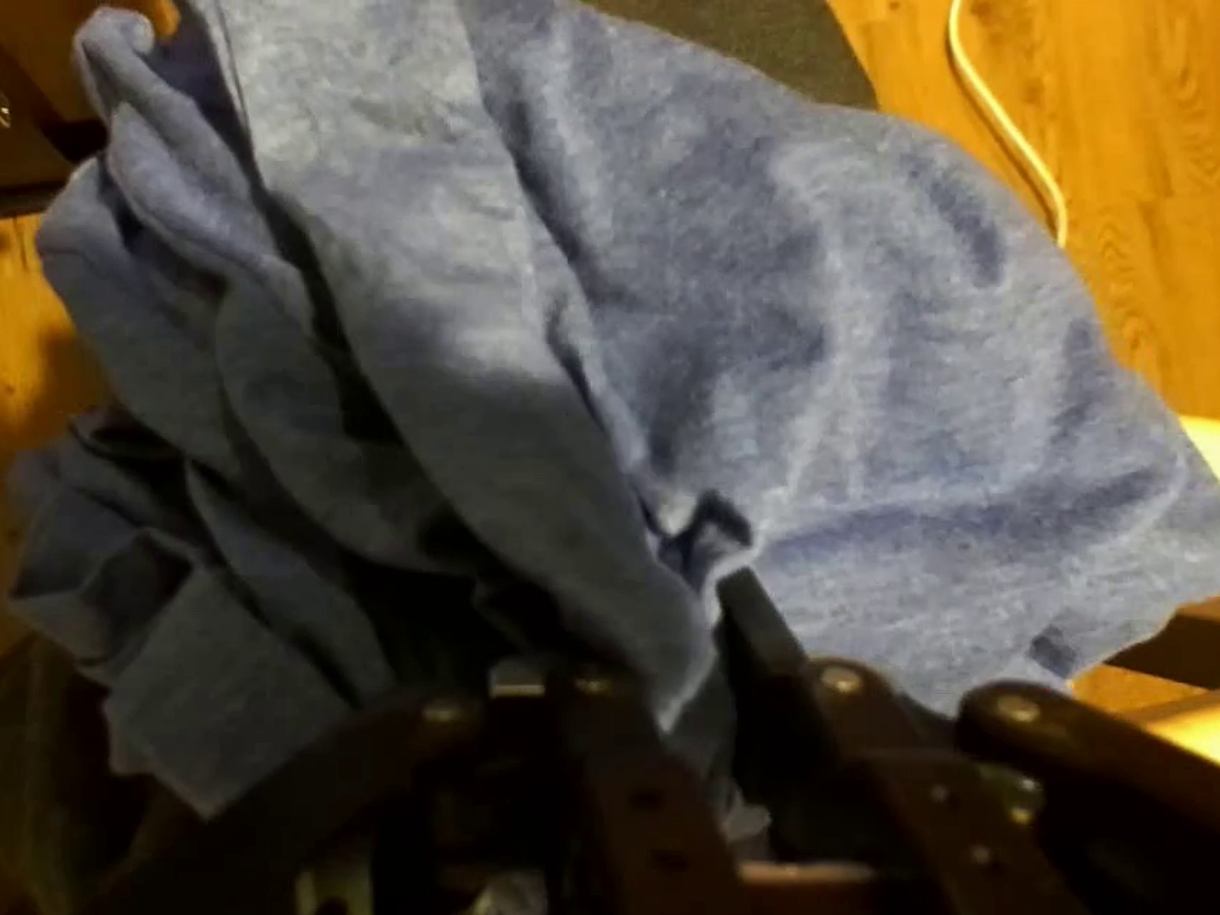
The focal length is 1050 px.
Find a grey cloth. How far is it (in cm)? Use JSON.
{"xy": [577, 327], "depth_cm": 16.1}
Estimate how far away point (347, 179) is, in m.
0.165
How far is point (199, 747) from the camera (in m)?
0.176
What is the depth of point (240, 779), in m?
0.175
